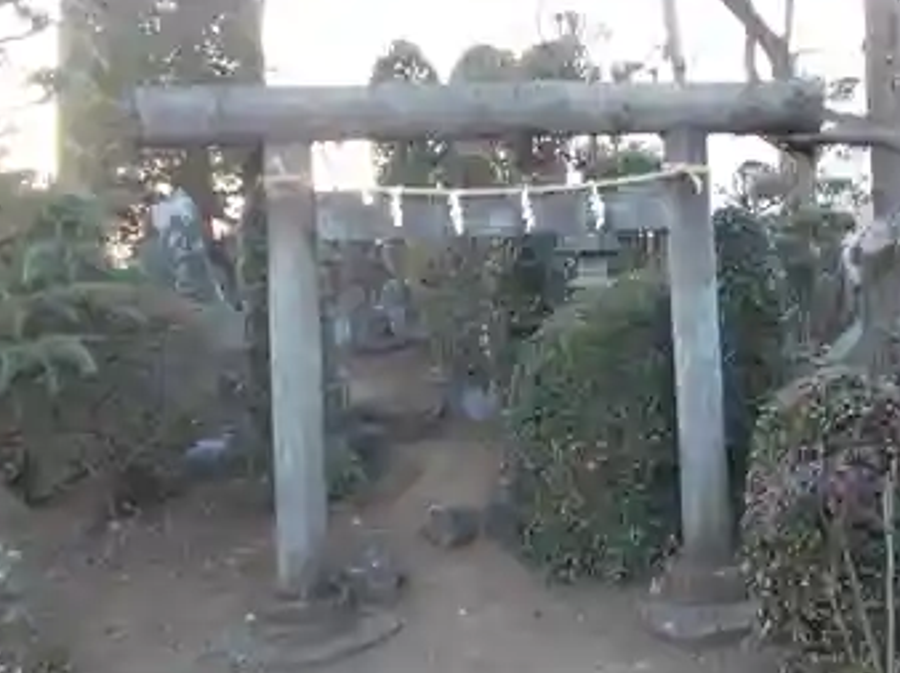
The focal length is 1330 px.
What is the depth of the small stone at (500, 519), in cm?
839.1
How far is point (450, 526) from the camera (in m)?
8.398
